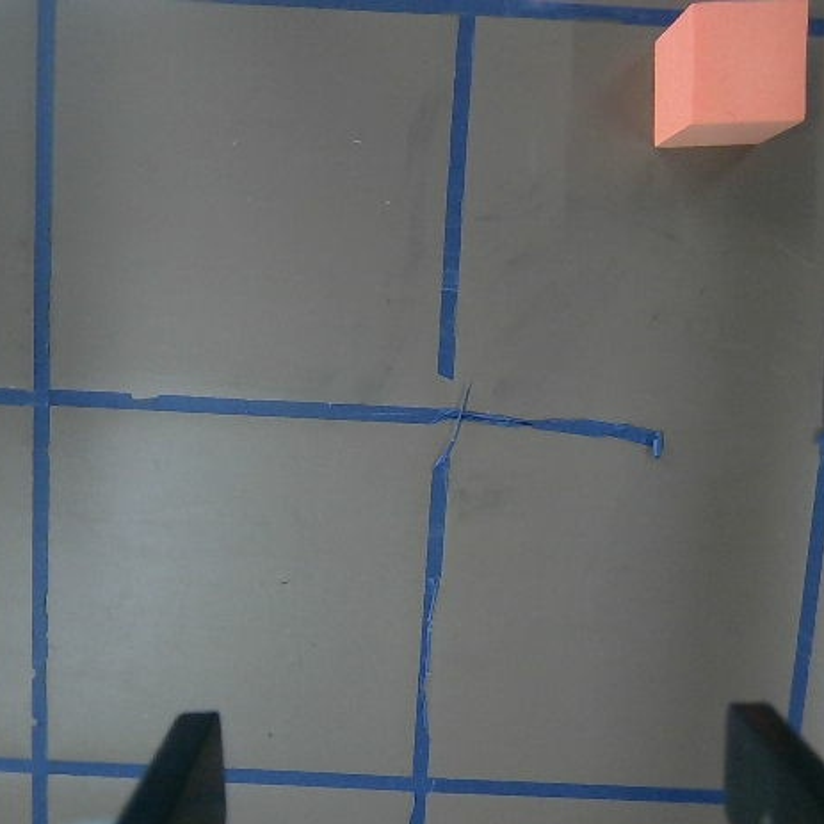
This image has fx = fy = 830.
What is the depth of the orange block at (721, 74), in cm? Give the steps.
Real size ≈ 8.2 cm
Opposite edges: (654, 74), (807, 74)
Size in pixels = 807 - 654 = 153 px
Depth = focal length × real size / size in pixels = 830 × 8.2 / 153 = 44.5 cm
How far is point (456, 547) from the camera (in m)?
0.513
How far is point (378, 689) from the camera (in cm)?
52.3
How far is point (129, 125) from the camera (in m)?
0.481
